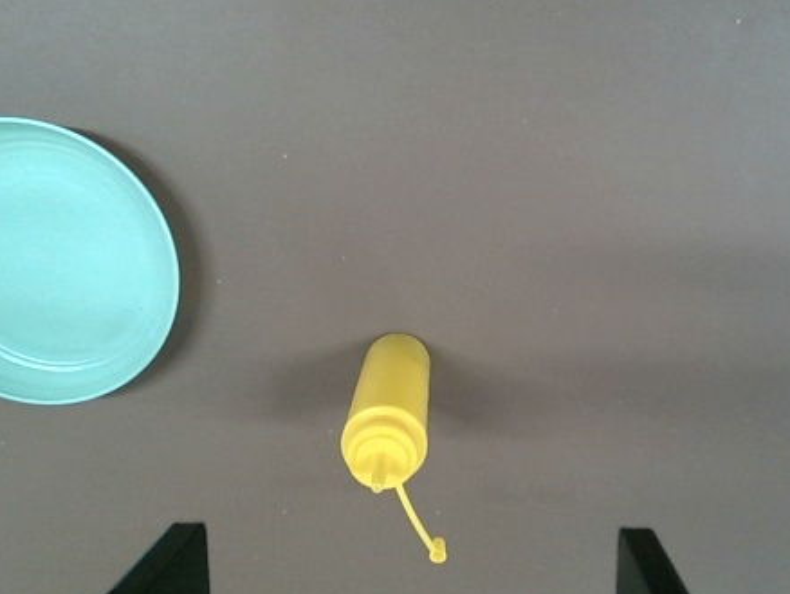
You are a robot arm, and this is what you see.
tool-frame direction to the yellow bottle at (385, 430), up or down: down
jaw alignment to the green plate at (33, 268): left 28.8cm and up 3.6cm
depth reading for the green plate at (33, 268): 48.6cm
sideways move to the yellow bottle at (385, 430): left 3.0cm
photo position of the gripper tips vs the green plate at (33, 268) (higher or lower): lower
